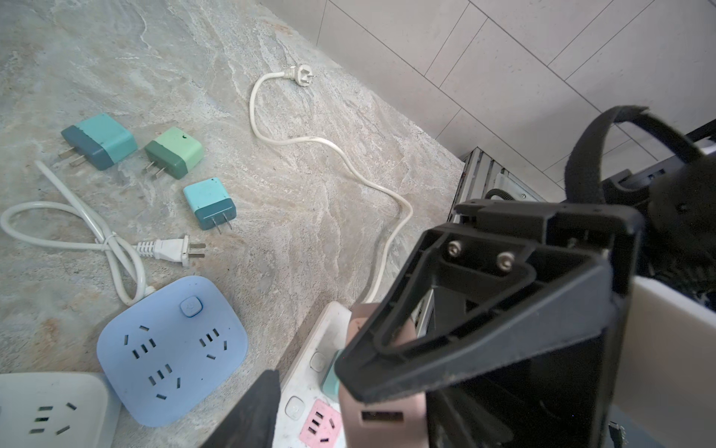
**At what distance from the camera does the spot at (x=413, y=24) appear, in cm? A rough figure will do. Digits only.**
46

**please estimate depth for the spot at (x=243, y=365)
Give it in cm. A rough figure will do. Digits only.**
26

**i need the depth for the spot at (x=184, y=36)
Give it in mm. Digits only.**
390

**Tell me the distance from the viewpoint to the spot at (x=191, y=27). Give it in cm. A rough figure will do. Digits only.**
40

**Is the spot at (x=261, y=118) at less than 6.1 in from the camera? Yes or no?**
No

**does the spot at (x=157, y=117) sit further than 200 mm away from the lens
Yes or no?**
Yes

